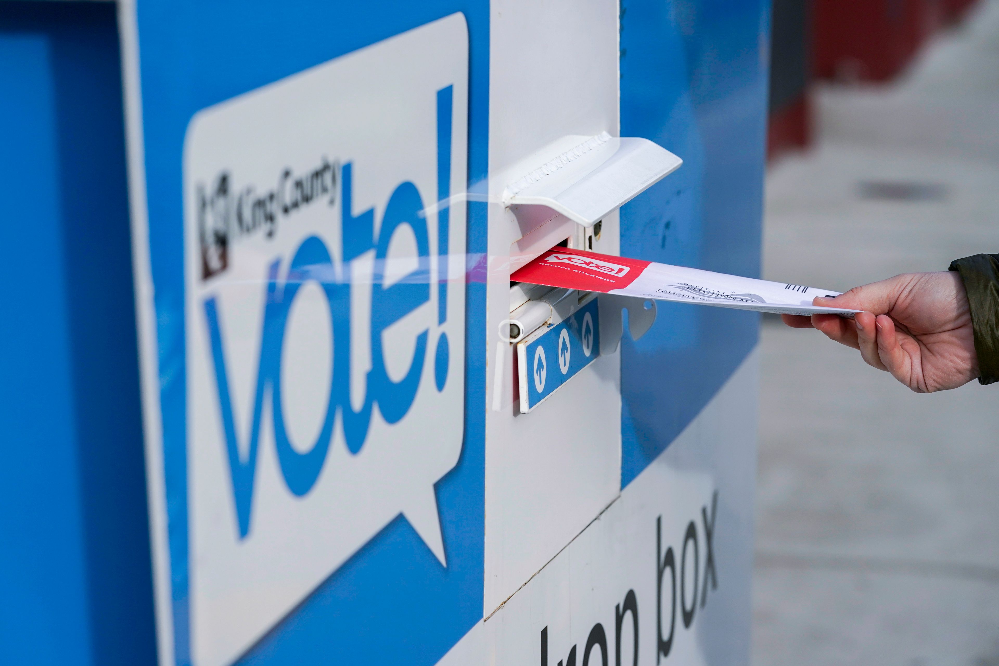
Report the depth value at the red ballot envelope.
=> 1.000m
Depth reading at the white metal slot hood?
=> 1.023m
